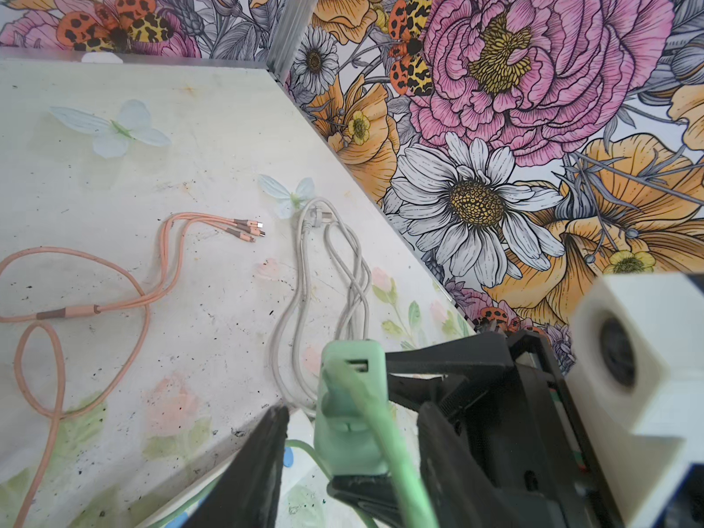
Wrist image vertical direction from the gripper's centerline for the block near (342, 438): down
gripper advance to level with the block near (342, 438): 6 mm
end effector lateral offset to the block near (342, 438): left 3 mm
